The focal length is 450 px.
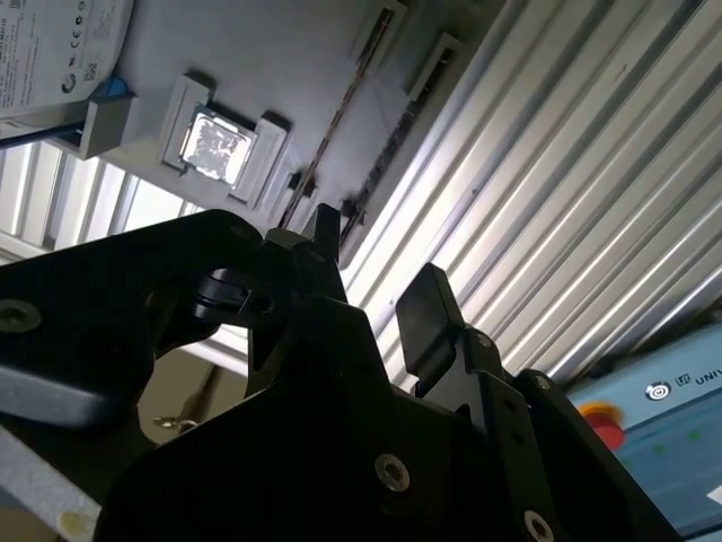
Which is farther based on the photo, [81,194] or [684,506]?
[684,506]

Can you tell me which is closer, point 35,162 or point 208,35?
point 208,35

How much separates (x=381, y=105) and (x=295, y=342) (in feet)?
0.647

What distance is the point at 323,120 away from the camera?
0.852 feet

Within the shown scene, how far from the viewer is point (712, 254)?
30.2 cm

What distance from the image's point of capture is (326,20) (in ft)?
0.774

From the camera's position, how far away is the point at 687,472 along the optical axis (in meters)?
0.360

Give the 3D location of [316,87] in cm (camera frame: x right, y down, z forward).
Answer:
(-2.5, -10.3, 25.1)

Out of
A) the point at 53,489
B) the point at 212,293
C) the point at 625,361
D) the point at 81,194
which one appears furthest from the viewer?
the point at 625,361

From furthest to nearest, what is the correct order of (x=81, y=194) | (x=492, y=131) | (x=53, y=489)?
(x=81, y=194)
(x=492, y=131)
(x=53, y=489)

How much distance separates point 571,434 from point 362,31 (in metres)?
0.220

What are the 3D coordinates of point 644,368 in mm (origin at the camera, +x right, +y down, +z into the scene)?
(202, 70, 313)

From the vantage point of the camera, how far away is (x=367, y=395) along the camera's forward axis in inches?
2.89

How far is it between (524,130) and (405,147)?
2.86 inches

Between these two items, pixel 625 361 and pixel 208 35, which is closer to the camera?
pixel 208 35

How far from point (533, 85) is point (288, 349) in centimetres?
23.3

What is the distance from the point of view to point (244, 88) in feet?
0.830

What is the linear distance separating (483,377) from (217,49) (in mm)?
232

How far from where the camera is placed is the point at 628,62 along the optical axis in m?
0.249

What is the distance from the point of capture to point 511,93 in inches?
10.15

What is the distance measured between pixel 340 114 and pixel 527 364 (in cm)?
23.6

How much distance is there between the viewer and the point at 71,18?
0.635 ft

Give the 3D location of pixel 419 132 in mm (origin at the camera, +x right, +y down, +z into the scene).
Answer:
(34, -81, 261)
